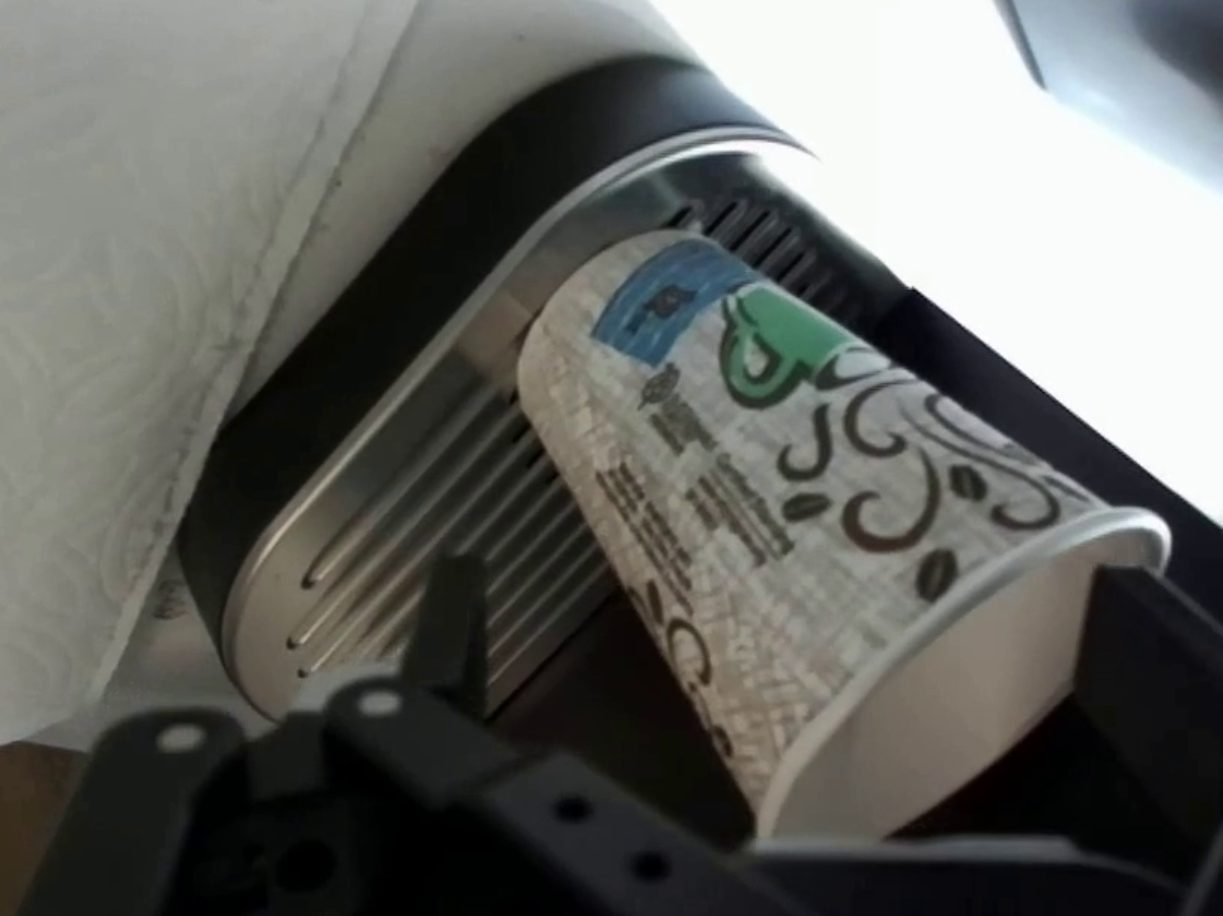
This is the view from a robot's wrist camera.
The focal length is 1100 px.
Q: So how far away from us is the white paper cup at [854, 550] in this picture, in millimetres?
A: Approx. 174 millimetres.
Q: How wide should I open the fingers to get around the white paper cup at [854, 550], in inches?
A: Approx. 2.8 inches.
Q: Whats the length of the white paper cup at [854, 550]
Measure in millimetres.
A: Approx. 122 millimetres.
